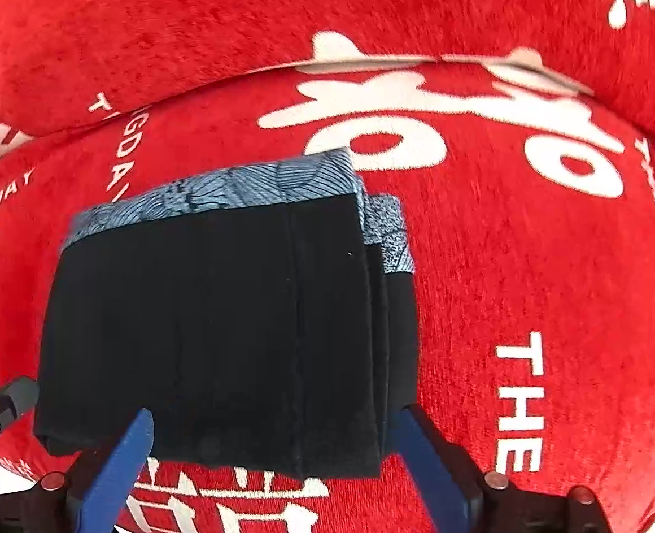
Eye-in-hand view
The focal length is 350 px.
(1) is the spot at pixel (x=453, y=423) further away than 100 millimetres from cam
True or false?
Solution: true
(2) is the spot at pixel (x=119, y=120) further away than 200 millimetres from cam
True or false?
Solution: true
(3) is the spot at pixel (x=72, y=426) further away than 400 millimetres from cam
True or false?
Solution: false
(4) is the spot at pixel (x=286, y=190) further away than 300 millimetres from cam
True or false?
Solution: false
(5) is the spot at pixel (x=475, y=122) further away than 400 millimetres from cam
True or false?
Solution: false
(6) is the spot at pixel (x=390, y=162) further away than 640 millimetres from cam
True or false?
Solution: false
